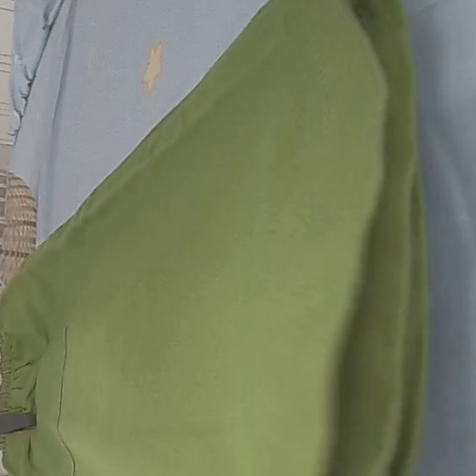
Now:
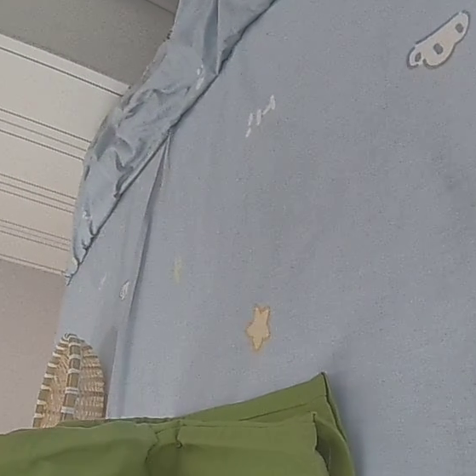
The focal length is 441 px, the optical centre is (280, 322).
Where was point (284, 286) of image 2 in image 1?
[176, 6]
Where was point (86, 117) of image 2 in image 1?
out of view
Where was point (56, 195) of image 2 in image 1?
out of view
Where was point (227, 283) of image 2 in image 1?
[128, 41]
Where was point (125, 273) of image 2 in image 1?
[52, 96]
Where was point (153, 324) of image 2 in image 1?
[71, 128]
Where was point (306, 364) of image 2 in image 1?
[193, 72]
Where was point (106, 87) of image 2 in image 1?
out of view
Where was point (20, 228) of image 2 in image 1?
out of view
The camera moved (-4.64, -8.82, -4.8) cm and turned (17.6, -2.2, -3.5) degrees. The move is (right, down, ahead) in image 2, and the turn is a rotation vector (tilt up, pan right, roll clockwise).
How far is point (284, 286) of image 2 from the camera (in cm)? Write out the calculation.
Same point in image 1: (176, 6)
Lens distortion: too large to triangulate
Estimated depth: about 32.4 cm
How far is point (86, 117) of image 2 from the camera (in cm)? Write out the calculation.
Same point in image 1: out of view, so can't triangulate
Estimated depth: about 141.0 cm
